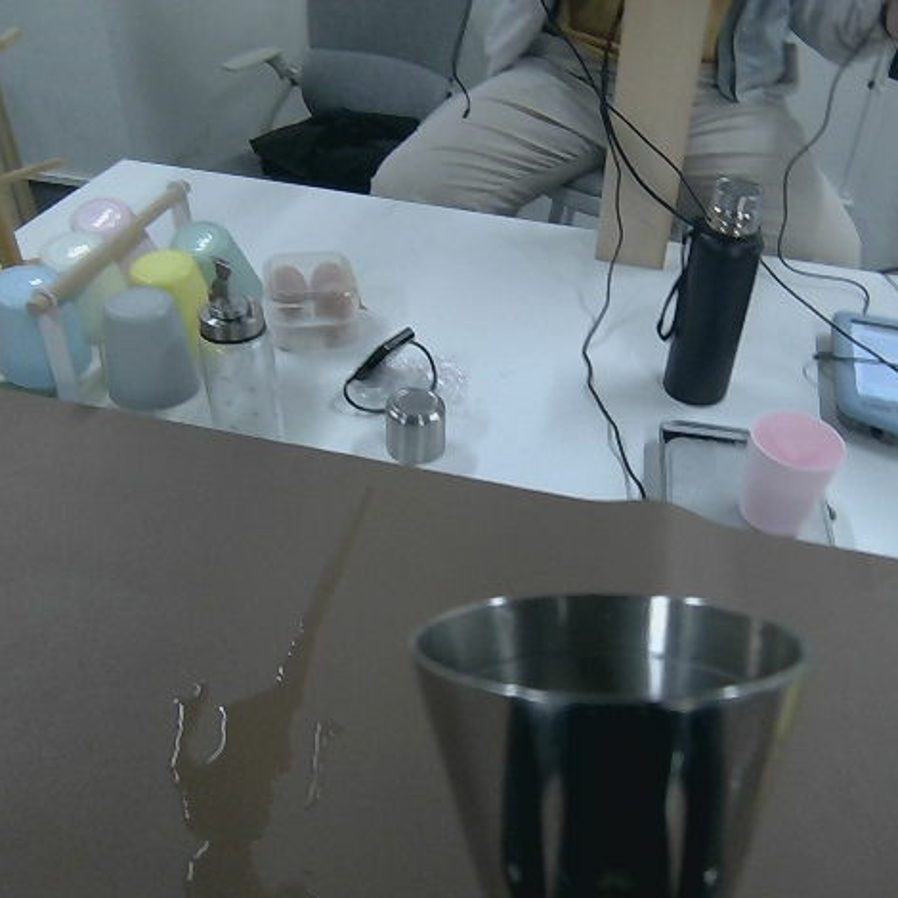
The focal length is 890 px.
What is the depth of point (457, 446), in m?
0.863
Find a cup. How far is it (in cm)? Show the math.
Location: (795, 453)
Edges: (746, 453), (822, 491)
Span in pixels = √((822 - 746)² + (491 - 453)²) = 85 px
True span ≈ 6.6 cm
Depth = focal length · true span / span in pixels = 890 · 6.6 / 85 = 69.1 cm
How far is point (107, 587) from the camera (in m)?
0.562
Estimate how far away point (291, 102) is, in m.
2.298
